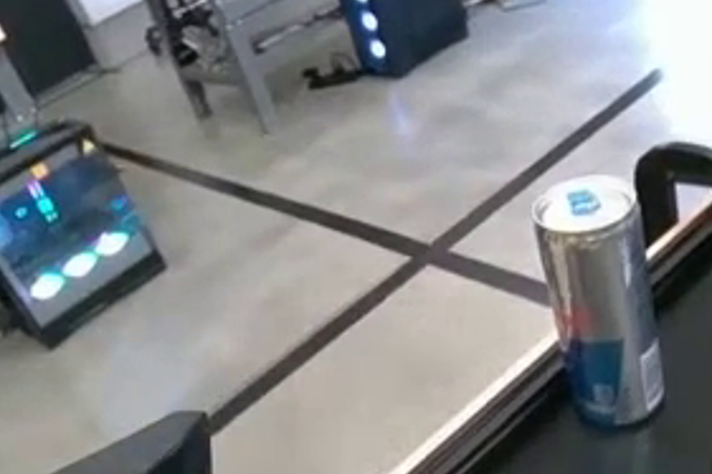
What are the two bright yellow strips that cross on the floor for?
The strips crossing on the floor are black, not bright yellow, and the photo doesn't show what they are for.
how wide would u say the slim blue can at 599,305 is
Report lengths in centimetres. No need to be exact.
5
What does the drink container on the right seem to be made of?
Shiny metal
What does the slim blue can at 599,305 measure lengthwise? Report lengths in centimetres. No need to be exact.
14
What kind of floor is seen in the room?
It is a smooth, pale grey floor with a slight shine, like polished concrete.
